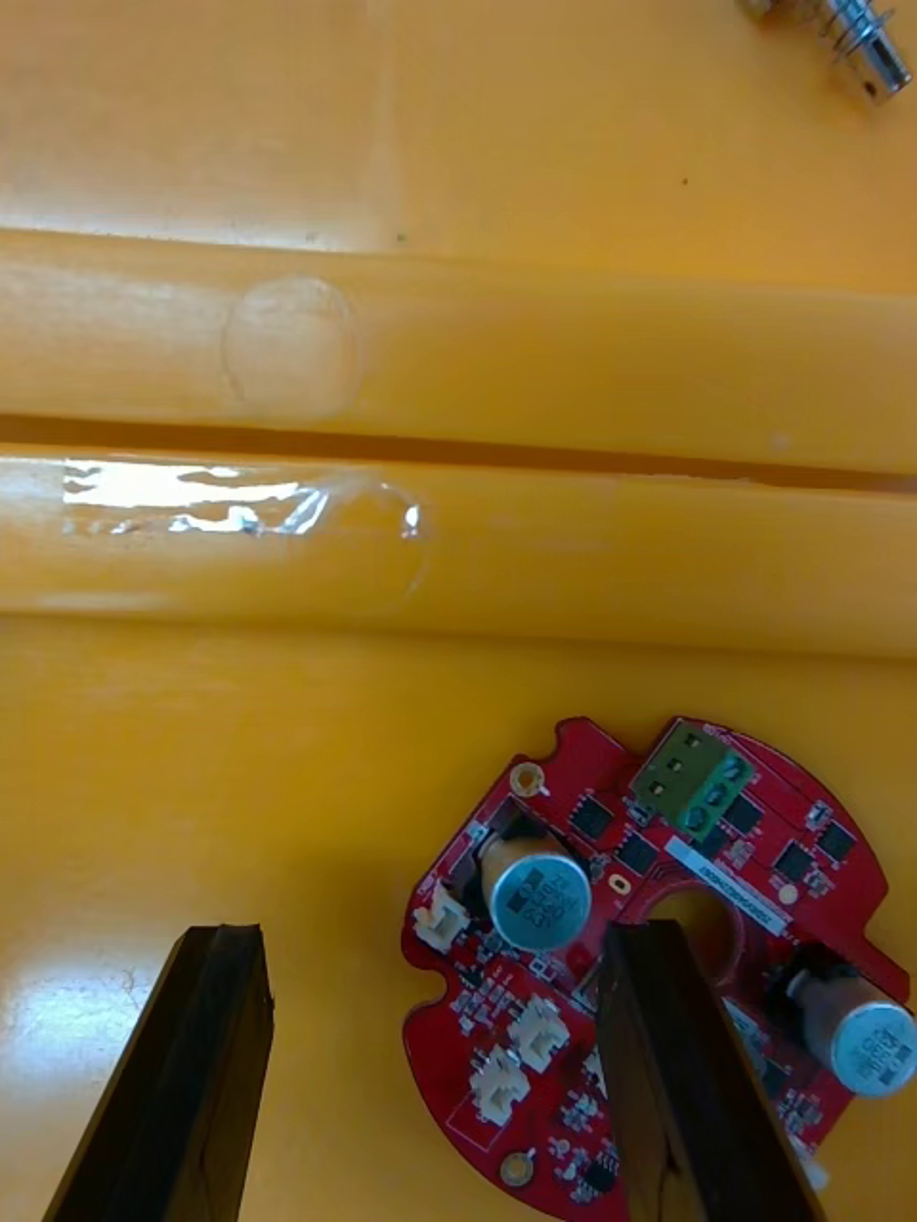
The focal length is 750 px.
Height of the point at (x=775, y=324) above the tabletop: 6 centimetres
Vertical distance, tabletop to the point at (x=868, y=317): 6 centimetres
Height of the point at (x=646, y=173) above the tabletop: 0 centimetres
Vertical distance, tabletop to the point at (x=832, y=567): 6 centimetres
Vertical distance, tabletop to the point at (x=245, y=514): 6 centimetres
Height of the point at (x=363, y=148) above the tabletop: 0 centimetres
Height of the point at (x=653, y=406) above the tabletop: 6 centimetres
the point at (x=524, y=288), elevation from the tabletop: 6 centimetres
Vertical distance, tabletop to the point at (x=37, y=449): 6 centimetres
